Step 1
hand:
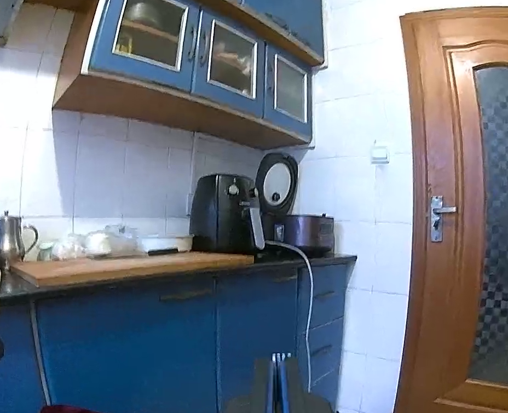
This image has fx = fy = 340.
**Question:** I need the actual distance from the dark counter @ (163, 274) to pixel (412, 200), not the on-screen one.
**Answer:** Approximately 3.4 feet

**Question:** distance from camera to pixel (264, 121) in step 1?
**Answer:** Approximately 4.4 feet

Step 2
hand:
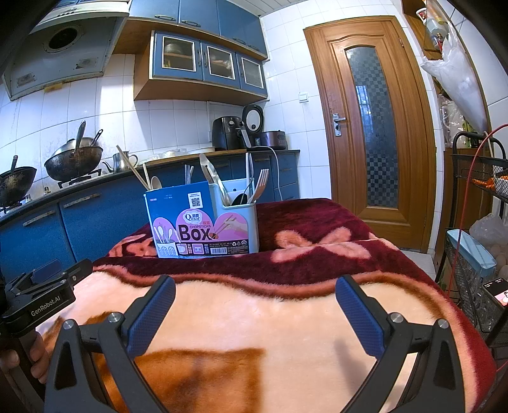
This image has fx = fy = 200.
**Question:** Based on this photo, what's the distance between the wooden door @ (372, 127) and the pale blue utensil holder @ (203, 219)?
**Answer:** Approximately 4.6 feet

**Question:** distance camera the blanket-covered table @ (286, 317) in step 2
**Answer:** Approximately 0.5 feet

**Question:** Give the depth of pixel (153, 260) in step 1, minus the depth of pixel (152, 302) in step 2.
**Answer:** 2.4 feet

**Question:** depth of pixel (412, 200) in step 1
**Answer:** Approximately 4.2 feet

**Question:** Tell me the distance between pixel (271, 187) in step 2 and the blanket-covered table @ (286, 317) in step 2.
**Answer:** Approximately 4.0 feet

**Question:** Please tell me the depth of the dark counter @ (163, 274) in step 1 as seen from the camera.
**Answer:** Approximately 2.3 feet

